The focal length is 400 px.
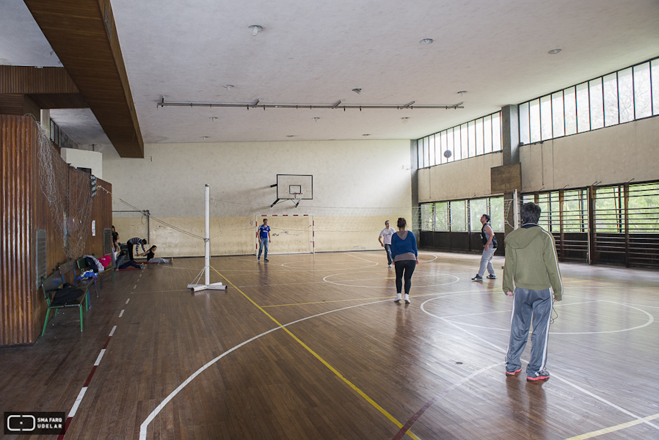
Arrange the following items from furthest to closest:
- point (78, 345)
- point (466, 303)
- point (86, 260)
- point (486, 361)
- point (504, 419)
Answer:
1. point (86, 260)
2. point (466, 303)
3. point (78, 345)
4. point (486, 361)
5. point (504, 419)

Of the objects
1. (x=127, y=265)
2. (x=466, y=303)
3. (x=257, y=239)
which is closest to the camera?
(x=466, y=303)

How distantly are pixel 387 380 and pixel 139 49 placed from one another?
8.13 meters

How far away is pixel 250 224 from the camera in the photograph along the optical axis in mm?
18906

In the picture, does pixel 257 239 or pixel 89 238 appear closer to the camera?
pixel 89 238

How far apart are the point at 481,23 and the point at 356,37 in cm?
250

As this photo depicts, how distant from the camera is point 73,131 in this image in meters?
15.0

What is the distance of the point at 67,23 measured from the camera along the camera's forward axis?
5.88 metres

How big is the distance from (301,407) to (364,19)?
6.89 meters

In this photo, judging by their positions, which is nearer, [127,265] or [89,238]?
[89,238]

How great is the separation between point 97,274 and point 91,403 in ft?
21.6

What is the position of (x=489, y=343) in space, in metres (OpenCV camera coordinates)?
(1.93, 1.49, 4.83)

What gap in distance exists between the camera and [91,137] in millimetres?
15992

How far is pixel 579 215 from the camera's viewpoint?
526 inches

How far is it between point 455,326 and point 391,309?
1358 millimetres

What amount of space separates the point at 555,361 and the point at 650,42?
9720 millimetres

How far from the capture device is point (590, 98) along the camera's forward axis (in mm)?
12695

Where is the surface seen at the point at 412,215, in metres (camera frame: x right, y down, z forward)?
(4.34, -0.21, 21.09)

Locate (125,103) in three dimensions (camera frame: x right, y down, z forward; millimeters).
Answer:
(-5134, -2922, 10078)

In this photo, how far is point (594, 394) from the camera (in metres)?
3.39

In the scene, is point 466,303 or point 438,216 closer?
point 466,303

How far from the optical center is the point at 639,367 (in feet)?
13.0

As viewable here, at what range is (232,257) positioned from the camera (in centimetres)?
1798
